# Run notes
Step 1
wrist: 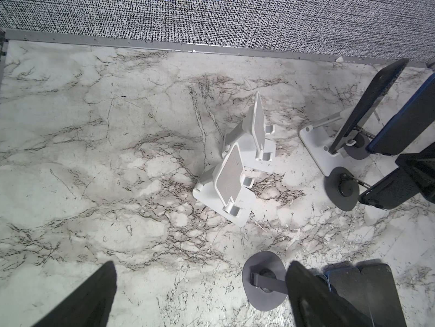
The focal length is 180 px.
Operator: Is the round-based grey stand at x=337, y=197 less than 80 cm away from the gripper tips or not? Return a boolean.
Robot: true
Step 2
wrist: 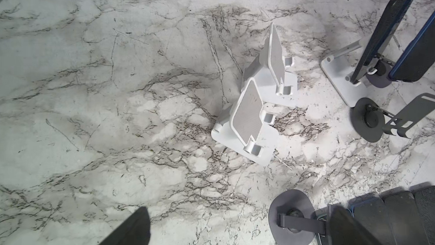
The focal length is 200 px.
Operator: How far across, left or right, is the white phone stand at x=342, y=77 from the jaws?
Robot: Seen from the wrist camera, the white phone stand at x=342, y=77 is offset from the fingertips by 22.4 cm to the right.
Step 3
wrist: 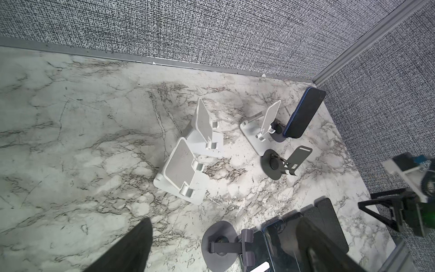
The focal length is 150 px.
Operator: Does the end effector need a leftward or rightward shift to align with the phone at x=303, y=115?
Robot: Relative to the end effector, the phone at x=303, y=115 falls on the right.
